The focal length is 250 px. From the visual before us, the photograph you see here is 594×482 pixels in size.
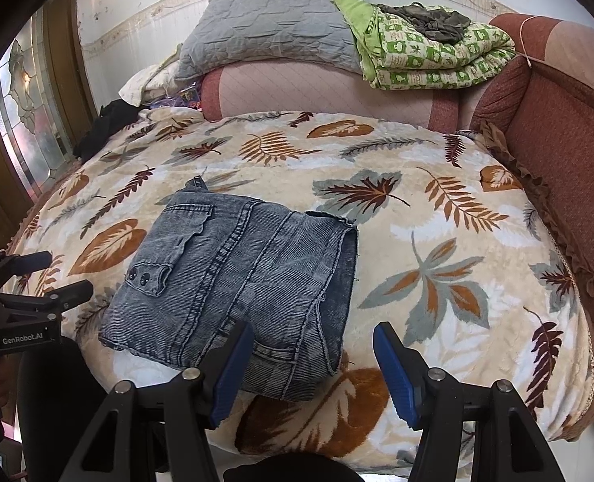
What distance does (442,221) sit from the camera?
12.52 inches

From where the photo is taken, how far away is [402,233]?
0.992ft

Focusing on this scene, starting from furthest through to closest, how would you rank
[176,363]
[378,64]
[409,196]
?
[378,64] > [409,196] > [176,363]

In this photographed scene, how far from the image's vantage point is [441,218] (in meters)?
0.324

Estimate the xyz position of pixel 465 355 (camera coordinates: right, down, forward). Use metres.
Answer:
(0.166, 0.110, 0.182)

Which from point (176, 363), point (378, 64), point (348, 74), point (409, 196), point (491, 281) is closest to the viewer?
point (176, 363)

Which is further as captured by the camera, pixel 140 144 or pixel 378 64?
pixel 140 144

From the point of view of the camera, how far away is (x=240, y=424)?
0.564 ft

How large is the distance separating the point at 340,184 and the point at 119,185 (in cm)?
47.8

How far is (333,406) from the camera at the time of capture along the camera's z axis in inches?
6.87

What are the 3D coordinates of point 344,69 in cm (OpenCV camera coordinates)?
(12.2, -47.5, 55.2)

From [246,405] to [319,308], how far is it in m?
0.112

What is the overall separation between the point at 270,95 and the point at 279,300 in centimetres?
65.0

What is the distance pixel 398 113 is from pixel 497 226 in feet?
1.428

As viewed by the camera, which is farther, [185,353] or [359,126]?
[359,126]

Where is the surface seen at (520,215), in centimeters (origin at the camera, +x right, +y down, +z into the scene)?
(41.6, -5.9, 32.0)

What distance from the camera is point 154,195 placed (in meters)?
0.404

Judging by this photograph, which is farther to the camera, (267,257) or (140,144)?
(140,144)

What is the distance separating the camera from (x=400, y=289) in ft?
0.803

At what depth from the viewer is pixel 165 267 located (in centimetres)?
20.9

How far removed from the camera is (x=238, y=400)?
184mm

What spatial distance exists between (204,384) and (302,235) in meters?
0.184

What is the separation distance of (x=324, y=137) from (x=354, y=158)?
117 millimetres
